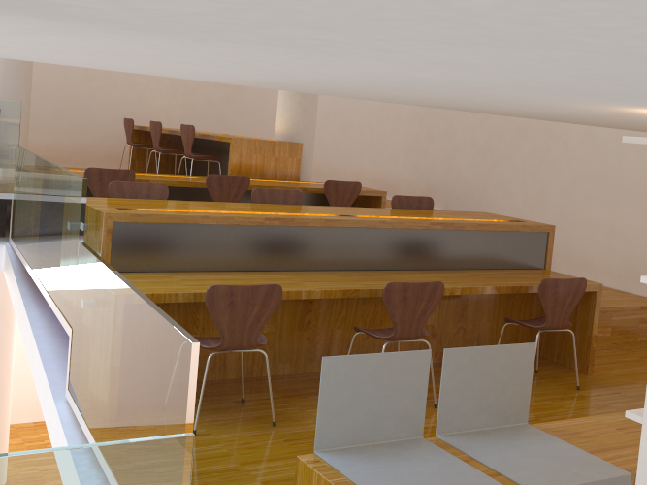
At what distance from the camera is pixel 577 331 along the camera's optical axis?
5.71 metres

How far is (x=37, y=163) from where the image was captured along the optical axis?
5945 millimetres

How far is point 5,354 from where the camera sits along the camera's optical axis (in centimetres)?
917

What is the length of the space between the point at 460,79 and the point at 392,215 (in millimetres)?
4076

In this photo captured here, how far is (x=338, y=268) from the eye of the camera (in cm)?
520

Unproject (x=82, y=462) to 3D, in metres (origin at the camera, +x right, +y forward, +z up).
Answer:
(-0.67, 2.47, -0.61)

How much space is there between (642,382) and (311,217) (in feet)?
7.96

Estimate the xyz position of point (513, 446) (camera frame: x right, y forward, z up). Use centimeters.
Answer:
(70, 319, -75)

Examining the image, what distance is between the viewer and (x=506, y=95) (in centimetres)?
197

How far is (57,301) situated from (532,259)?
3.14 m

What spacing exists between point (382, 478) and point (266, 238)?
2.33m

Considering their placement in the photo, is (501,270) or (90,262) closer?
(90,262)

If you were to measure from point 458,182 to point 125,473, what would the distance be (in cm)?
707

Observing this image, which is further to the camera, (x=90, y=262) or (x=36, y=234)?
(x=36, y=234)

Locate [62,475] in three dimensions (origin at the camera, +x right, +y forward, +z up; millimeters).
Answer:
(-723, 2448, -645)

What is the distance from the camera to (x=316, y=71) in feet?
5.70

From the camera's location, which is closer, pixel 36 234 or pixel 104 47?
pixel 104 47

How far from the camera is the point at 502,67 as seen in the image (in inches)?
50.6

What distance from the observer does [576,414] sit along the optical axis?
15.7 feet

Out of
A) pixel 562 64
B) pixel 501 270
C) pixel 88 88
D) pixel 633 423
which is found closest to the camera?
pixel 562 64

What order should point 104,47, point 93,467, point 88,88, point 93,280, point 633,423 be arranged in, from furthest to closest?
point 88,88, point 93,280, point 633,423, point 93,467, point 104,47

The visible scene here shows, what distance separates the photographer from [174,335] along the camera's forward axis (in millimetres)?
2782

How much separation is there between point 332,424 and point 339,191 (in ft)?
15.5
